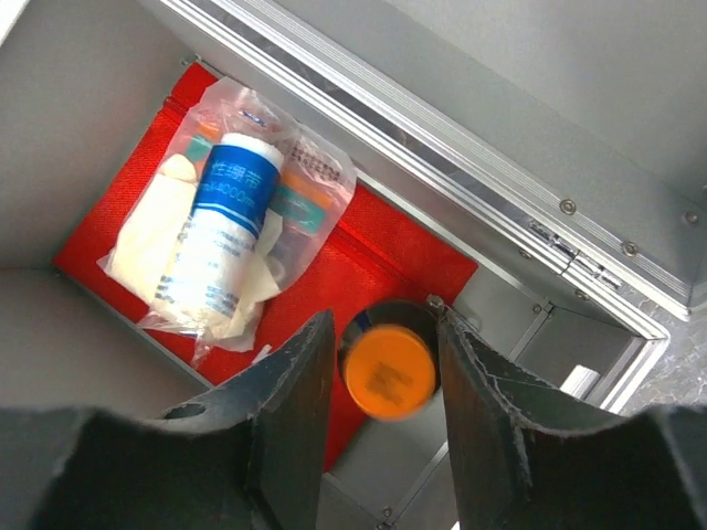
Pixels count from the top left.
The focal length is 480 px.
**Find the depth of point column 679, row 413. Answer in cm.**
3.2 cm.

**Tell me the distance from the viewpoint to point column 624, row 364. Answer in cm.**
13.3 cm.

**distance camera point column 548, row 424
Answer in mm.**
63 mm.

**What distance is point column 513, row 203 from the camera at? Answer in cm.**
13.4 cm.

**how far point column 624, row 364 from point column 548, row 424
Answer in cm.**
8.8 cm.

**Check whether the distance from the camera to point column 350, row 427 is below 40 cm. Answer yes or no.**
Yes.

